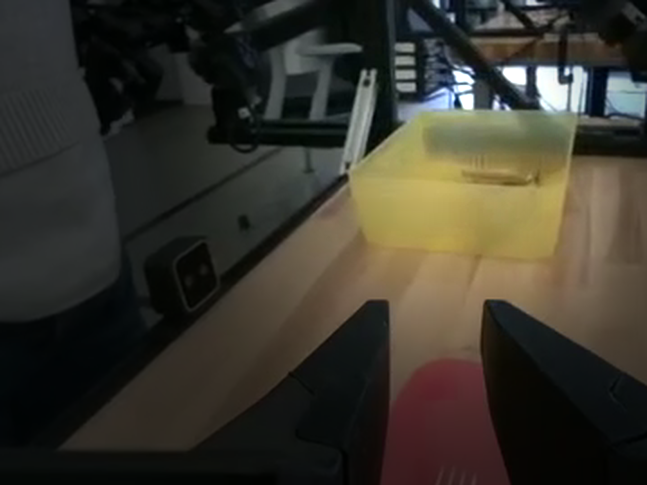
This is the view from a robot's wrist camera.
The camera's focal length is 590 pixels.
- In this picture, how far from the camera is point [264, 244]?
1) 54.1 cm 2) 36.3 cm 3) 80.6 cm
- 1
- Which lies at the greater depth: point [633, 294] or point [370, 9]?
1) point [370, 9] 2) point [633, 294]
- 1
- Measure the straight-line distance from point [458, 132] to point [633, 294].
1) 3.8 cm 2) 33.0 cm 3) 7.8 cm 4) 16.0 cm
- 2
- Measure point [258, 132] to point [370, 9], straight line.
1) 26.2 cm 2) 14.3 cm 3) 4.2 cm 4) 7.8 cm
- 1
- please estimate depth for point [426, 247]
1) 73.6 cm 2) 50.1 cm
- 2
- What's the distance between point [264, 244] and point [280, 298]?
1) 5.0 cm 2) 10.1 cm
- 2
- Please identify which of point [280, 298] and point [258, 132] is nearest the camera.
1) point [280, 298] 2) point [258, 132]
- 1
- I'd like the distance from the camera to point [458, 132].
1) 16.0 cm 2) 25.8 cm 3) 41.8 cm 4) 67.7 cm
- 4
